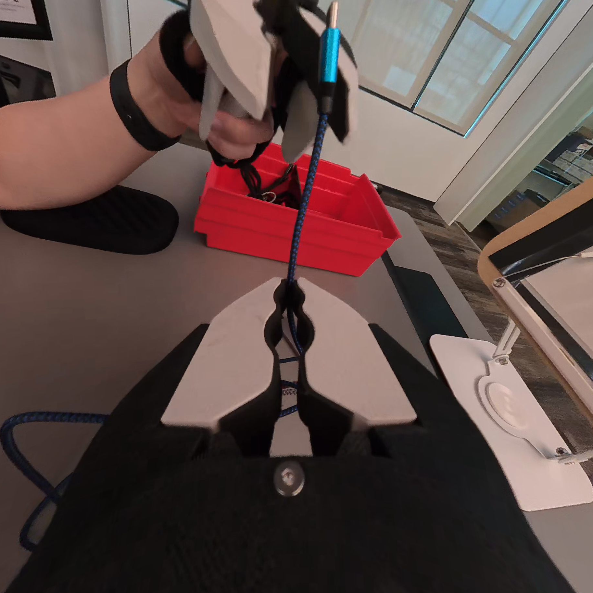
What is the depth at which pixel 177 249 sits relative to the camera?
1.198ft

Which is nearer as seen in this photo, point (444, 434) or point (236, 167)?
point (444, 434)

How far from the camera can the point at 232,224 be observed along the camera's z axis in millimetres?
355

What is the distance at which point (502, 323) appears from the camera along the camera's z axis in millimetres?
2015

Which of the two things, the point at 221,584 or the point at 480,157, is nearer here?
the point at 221,584

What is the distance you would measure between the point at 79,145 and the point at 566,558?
2.079 feet

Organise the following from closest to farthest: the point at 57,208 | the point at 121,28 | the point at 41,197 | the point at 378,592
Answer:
the point at 378,592 < the point at 41,197 < the point at 57,208 < the point at 121,28

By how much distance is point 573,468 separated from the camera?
13.76 inches

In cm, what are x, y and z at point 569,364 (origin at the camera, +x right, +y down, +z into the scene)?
(25.0, 6.2, 24.4)

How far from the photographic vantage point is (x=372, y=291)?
1.506 feet

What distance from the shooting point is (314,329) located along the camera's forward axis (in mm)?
94

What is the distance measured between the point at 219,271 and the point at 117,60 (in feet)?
7.97

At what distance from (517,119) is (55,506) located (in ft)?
12.23

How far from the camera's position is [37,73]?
1.04 metres

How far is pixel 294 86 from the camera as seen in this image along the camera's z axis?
0.15m

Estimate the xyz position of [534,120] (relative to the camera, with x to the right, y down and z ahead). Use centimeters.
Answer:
(213.0, -157.6, 237.4)

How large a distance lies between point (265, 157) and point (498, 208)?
3.70 meters

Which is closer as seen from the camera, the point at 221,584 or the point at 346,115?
the point at 221,584

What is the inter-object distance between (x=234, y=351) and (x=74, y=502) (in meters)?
0.05

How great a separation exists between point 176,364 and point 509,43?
365.9 centimetres

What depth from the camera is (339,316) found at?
10.1cm

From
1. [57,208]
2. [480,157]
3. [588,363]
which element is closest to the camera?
[588,363]

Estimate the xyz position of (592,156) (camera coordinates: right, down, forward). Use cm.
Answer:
(297.5, -141.6, 268.0)
